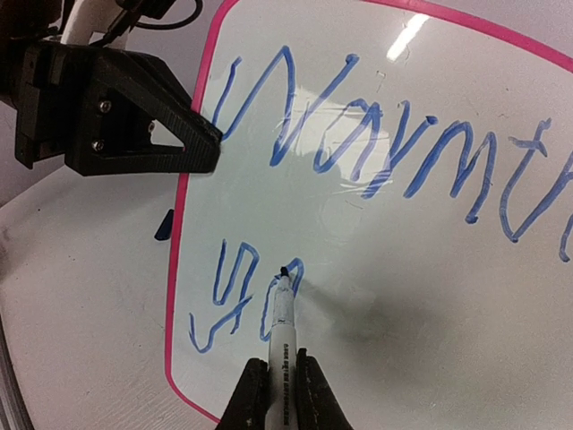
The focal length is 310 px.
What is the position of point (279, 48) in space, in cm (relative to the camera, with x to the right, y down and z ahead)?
(0.0, -7.1, 11.9)

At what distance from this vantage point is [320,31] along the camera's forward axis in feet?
0.361

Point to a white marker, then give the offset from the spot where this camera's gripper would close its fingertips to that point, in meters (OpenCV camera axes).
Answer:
[283,318], offset (-0.001, -0.012, 0.018)

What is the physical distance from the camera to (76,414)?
20.6cm

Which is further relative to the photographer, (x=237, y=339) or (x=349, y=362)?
(x=237, y=339)

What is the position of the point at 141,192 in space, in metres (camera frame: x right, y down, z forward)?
(-0.190, -0.032, 0.397)

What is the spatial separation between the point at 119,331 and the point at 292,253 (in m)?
0.234

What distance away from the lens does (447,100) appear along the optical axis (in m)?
0.097

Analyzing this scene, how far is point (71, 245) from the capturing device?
336mm

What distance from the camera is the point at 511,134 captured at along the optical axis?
0.292 feet

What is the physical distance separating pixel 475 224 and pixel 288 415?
9.4 cm

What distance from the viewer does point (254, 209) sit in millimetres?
141

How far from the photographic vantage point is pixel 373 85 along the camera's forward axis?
107mm

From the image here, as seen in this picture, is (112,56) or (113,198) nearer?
(112,56)

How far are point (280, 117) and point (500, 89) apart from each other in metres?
0.090

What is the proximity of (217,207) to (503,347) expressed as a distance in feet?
0.499

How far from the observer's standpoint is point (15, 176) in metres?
0.397

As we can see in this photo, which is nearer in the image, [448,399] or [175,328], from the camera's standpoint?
[448,399]
